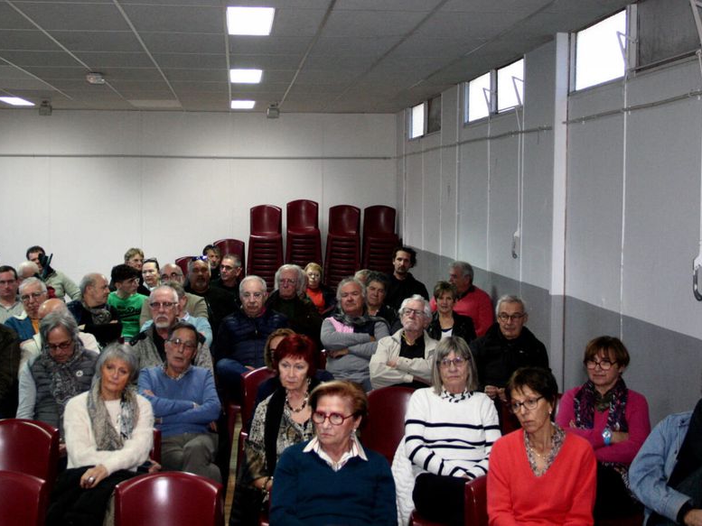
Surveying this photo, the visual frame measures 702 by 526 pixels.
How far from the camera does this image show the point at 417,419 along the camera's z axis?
14.1ft

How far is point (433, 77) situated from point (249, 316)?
13.3ft

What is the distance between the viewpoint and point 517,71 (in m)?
8.12

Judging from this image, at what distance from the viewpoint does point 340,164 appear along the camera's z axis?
1411cm

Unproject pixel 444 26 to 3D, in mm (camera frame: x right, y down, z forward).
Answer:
(677, -1725, 6616)

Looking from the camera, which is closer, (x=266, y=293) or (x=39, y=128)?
(x=266, y=293)

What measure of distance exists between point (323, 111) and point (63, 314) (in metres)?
8.99

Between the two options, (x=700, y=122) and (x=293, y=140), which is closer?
(x=700, y=122)

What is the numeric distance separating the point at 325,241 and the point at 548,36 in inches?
292

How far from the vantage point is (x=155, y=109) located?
1342cm

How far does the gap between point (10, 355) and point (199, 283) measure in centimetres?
278

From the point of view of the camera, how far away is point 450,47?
7.56 m

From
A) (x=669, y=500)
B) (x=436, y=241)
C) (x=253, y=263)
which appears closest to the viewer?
(x=669, y=500)

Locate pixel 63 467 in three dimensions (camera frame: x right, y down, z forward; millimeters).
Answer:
(-1523, 1087, 4755)

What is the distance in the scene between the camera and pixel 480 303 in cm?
843

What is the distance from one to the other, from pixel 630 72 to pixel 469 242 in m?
3.91

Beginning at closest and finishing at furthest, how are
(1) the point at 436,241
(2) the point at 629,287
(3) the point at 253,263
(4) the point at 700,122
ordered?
1. (4) the point at 700,122
2. (2) the point at 629,287
3. (1) the point at 436,241
4. (3) the point at 253,263

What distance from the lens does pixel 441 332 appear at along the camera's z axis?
6713mm

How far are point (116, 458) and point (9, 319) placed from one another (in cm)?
260

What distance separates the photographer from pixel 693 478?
3.90m

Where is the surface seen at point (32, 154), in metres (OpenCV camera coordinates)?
(-4.78, -1.63, 13.49)

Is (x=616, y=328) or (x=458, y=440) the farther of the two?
(x=616, y=328)

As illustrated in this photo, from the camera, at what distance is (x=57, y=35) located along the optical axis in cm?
688
